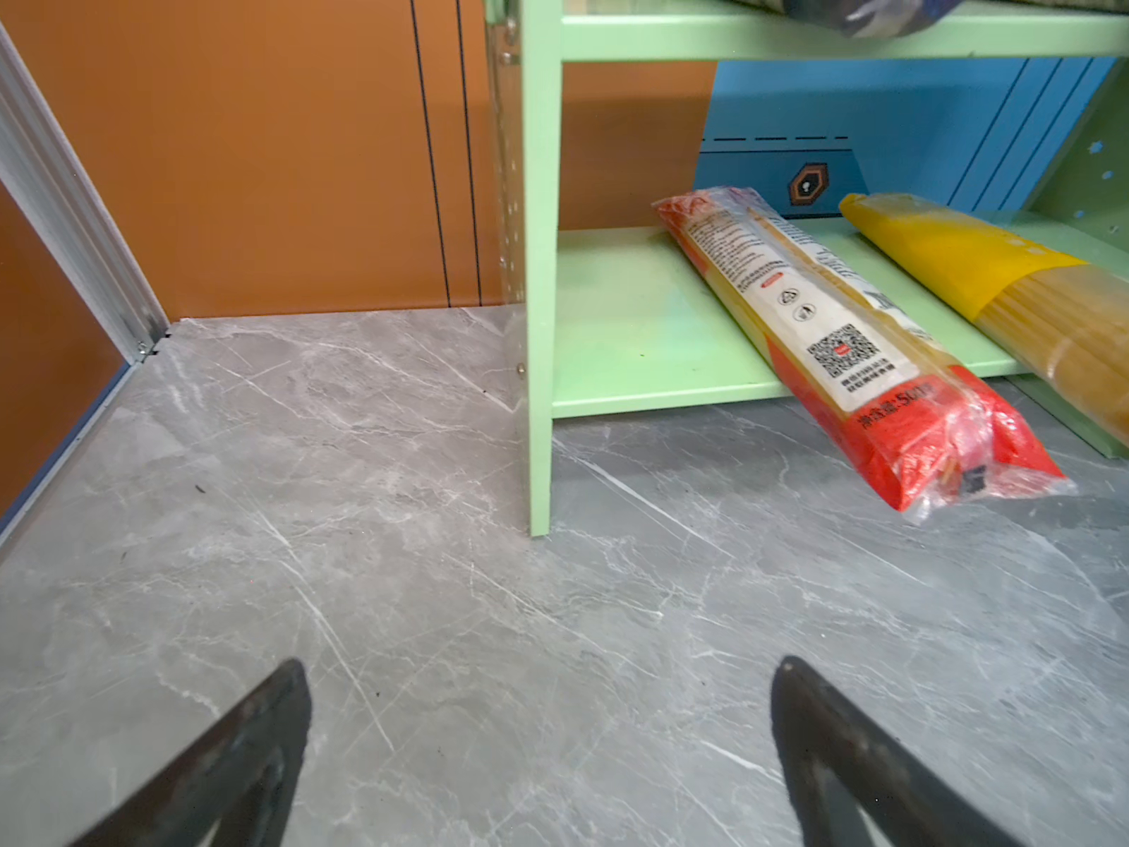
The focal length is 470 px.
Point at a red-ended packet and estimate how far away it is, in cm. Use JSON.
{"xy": [856, 352], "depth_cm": 22.9}
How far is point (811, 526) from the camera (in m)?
0.35
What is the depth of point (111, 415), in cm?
41.7
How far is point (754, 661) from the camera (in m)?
0.28
